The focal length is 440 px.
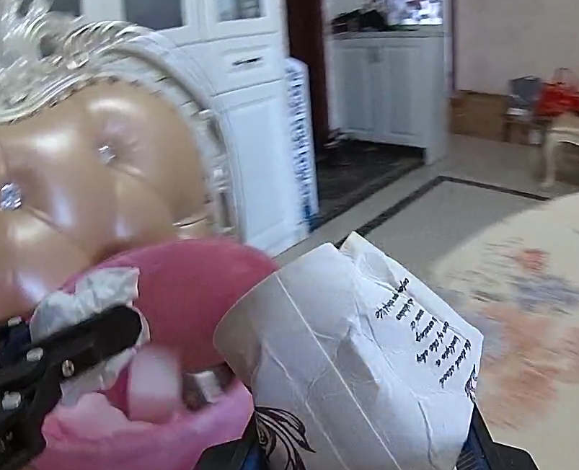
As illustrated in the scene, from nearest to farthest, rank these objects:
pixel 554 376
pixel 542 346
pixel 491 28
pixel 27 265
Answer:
pixel 554 376
pixel 542 346
pixel 27 265
pixel 491 28

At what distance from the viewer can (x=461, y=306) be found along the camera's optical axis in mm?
329

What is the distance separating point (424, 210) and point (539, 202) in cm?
72.8

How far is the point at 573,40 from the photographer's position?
2.902m

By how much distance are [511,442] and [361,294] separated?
0.185 m

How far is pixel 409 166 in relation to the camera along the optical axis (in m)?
2.986

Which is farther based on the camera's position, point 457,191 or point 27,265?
point 457,191

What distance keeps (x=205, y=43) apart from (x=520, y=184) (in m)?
2.132

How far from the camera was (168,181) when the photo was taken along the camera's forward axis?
0.503 meters

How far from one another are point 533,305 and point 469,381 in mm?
273

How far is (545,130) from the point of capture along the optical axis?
3.210 m

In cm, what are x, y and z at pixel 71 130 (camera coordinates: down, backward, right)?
(-11.1, -40.7, -22.4)

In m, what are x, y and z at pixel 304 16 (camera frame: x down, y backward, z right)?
(-1.600, -2.976, 0.050)

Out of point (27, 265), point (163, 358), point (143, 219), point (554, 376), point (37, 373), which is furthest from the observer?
point (143, 219)

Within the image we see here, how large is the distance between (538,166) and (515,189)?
0.568 metres

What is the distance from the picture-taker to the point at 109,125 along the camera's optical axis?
44.9cm

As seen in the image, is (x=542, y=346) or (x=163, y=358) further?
(x=163, y=358)

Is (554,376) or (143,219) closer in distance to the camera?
(554,376)

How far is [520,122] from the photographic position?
336.9 centimetres

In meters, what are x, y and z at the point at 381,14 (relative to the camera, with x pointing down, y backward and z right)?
(-1.685, -3.029, 0.612)

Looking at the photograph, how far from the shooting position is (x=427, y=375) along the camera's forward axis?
0.296ft

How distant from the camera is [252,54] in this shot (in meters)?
1.680
